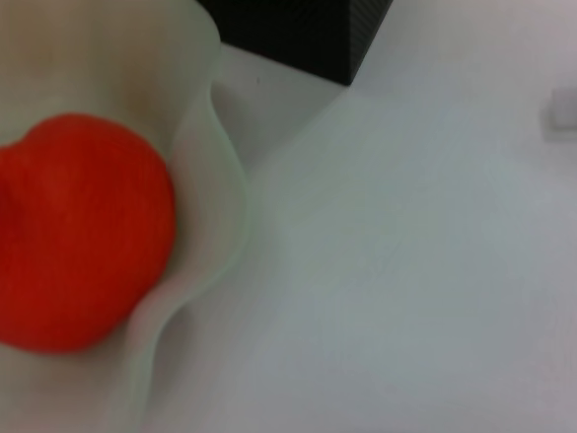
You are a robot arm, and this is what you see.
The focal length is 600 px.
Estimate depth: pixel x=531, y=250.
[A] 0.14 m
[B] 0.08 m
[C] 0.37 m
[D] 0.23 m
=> D
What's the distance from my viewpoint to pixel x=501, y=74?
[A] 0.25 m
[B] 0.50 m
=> A
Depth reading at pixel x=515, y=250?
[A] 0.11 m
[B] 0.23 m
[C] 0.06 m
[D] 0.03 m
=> B
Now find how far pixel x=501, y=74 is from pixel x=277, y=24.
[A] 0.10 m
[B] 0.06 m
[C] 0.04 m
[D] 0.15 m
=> A
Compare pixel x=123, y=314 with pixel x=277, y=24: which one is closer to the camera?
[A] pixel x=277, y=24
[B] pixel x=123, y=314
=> B
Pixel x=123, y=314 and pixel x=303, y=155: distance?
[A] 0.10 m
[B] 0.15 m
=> A
